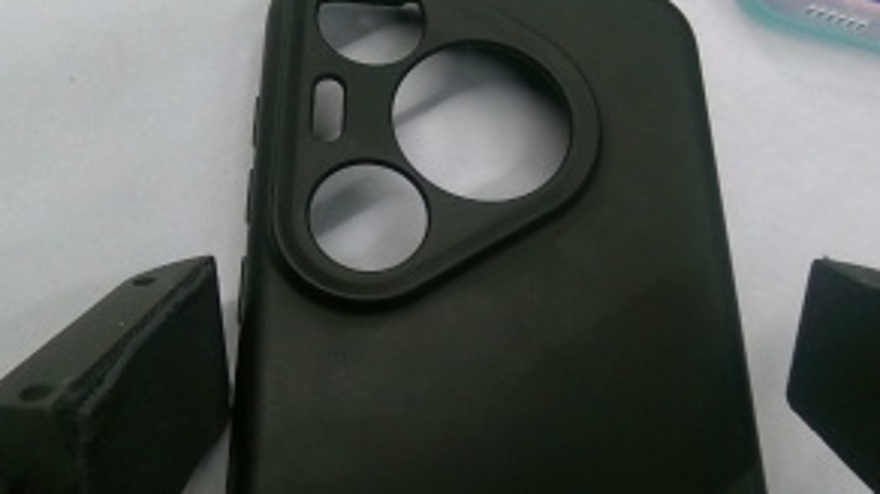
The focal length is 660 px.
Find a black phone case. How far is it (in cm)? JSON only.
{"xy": [495, 486], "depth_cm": 8.6}
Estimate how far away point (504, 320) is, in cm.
9.2
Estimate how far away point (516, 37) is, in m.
0.102
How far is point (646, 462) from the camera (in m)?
0.088
